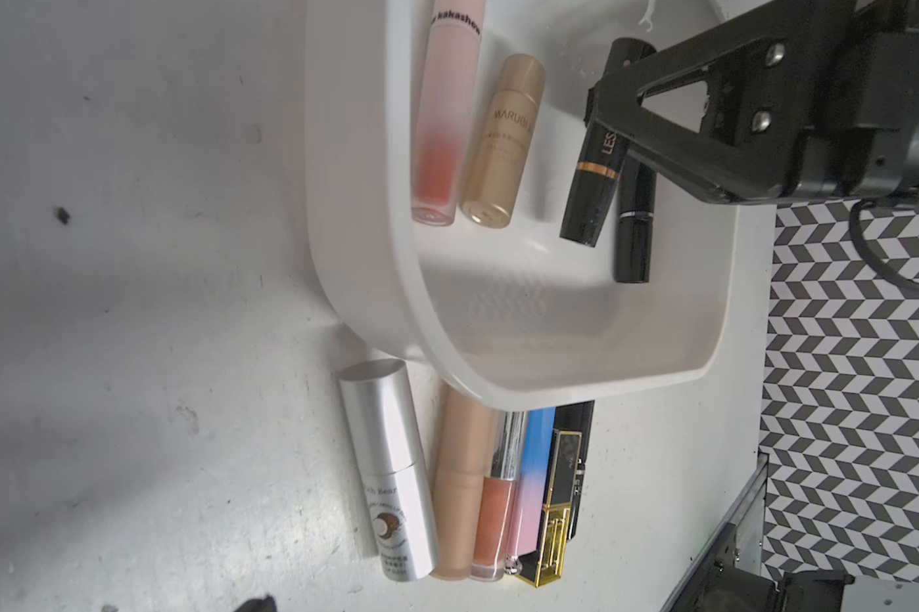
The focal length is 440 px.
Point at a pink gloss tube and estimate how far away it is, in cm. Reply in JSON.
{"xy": [447, 91], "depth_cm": 16.7}
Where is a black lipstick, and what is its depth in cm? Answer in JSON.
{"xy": [591, 194], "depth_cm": 19.7}
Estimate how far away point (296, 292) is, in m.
0.15
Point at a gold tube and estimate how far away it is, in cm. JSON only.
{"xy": [502, 139], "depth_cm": 18.7}
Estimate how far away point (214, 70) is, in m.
0.12
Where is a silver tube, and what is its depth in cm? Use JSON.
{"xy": [393, 473], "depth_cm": 15.5}
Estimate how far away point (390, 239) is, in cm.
9.8
